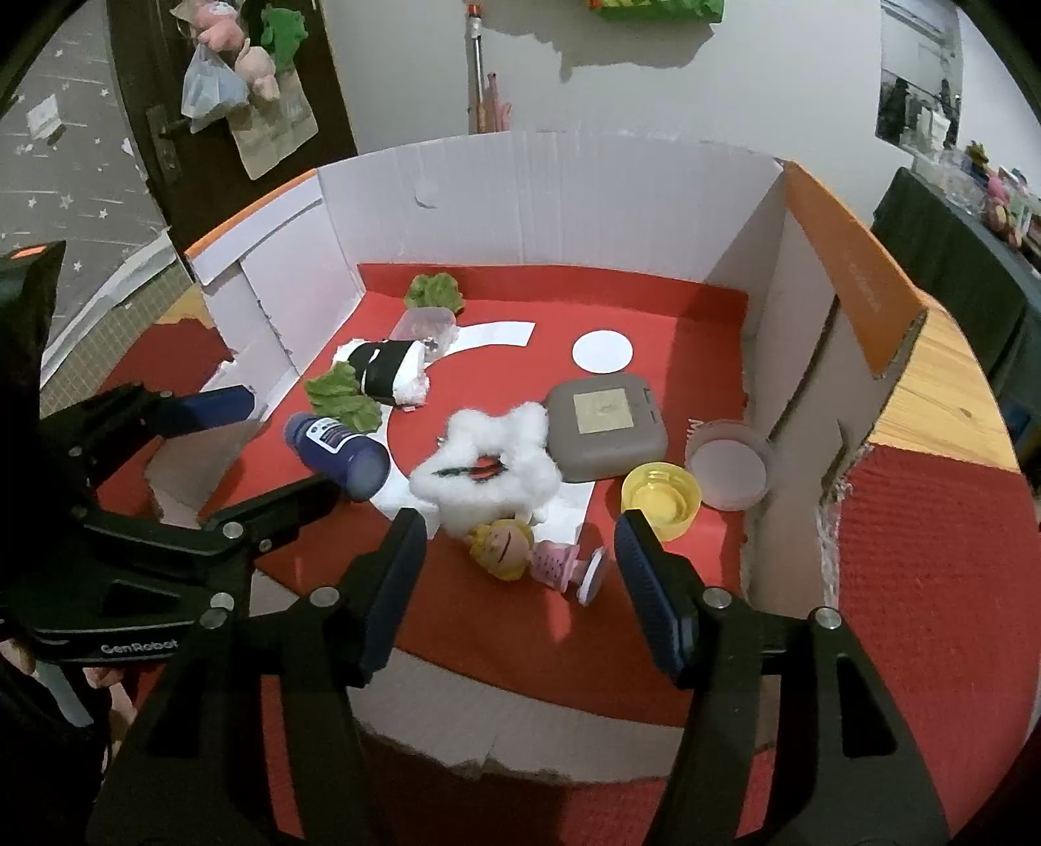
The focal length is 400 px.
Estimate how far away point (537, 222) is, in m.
0.213
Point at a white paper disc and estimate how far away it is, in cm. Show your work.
Pixel: (603, 351)
Edge pixels: (572, 351), (633, 351)
Size in the image = 633 - 572 = 61 px
Real size ~ 3.3 cm
Distance = focal length * real size / size in the image = 400 * 3.3 / 61 = 21.6 cm
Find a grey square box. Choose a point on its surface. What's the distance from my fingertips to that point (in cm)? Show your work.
Where the fingertips would meet: at (520, 526), depth ~ 12.9 cm
Grey square box: at (604, 423), depth ~ 16.0 cm
Ahead = object depth - fingertip depth = 16.0 - 12.9 = 3.1 cm
Right of the fingertips ~ 3.4 cm
Down from the fingertips ~ -3.3 cm
Distance = sqrt(ahead**2 + right**2 + down**2) = sqrt(3.1**2 + 3.4**2 + (-3.3)**2) = 5.7 cm
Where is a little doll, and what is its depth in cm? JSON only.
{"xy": [531, 556], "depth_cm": 13.4}
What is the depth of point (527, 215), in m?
0.212
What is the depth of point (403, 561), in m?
0.090
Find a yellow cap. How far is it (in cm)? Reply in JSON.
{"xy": [661, 498], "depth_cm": 14.7}
